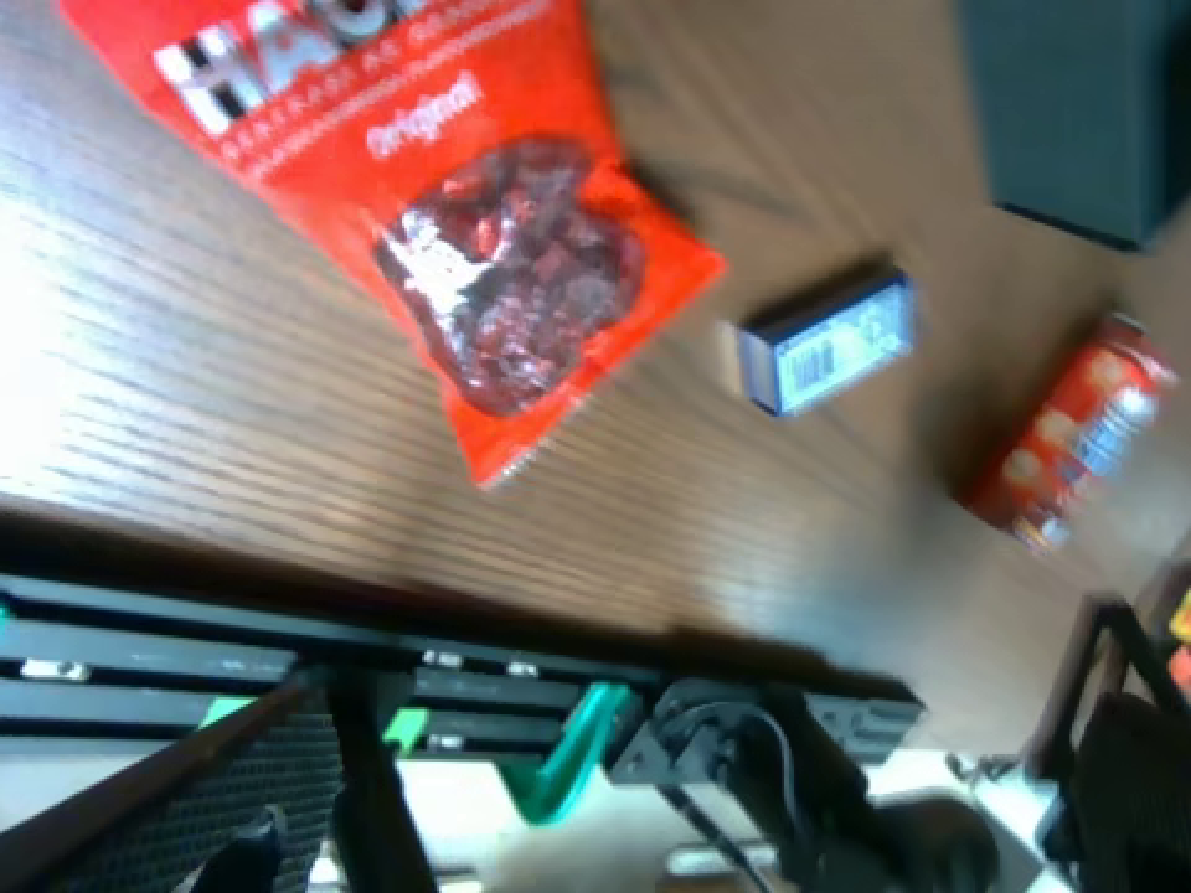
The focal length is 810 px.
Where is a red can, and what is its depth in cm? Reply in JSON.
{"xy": [1073, 445], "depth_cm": 47.3}
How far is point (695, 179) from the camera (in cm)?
28.9
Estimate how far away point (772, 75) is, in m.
0.286
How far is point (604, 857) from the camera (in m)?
0.475
